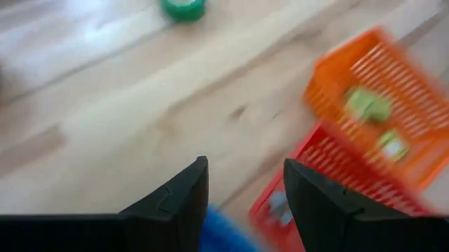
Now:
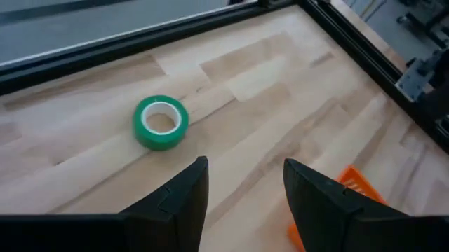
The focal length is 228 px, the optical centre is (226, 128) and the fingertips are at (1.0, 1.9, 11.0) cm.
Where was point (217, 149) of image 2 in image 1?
[239, 25]
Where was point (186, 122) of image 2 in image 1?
out of view
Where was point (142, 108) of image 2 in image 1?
out of view
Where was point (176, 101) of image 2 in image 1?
out of view
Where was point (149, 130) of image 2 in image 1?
[170, 2]
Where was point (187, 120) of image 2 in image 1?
out of view
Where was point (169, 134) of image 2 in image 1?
[189, 5]
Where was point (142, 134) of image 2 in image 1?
[167, 6]
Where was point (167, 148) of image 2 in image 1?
[191, 19]
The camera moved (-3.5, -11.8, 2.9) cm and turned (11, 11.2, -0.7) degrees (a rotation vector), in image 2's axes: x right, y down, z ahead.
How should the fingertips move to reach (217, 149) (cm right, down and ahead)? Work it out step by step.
In image 1: (239, 25)
Lens distortion: small
Corrected for the turn = (239, 25) rotated by (-11, -11.2, 0.7) degrees = (196, 74)
Disparity in y = 74 − 149 = -75 px
Pixels from centre = 74 − 128 = -54 px
Depth = (focal length × move down − pixels from centre × move ahead) ÷ disparity = (228 × (-11.8) − (-54) × 2.9) ÷ (-75) = (-2690.4 − (-156.6)) ÷ (-75) = -2533.8 ÷ (-75) = 33.8 cm
Right of the camera = (x − centre x) × depth ÷ focal length = (217 − 226) × 33.8 ÷ 228 = -1.3 cm
Down from the camera = (y − centre y) × depth ÷ focal length = (149 − 128) × 33.8 ÷ 228 = 3.1 cm
Offset = (right, down, depth) − fingertips = (-1.3, 3.1, 33.8) − (1.0, 1.9, 11.0) = (-2.3, 1.2, 22.8) cm
If I closed now, would that point be between the fingertips? no
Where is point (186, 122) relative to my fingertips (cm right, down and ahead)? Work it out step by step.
In image 1: out of view, so can't triangulate
Depth ≈ 28.6 cm
Right of the camera = (x − centre x) × depth ÷ focal length = (186 − 226) × 28.6 ÷ 228 = -5.0 cm
Down from the camera = (y − centre y) × depth ÷ focal length = (122 − 128) × 28.6 ÷ 228 = -0.8 cm
Offset = (right, down, depth) − fingertips = (-5.0, -0.8, 28.6) − (1.0, 1.9, 11.0) = (-6.0, -2.7, 17.6) cm
If I closed now, would that point be between the fingertips? no
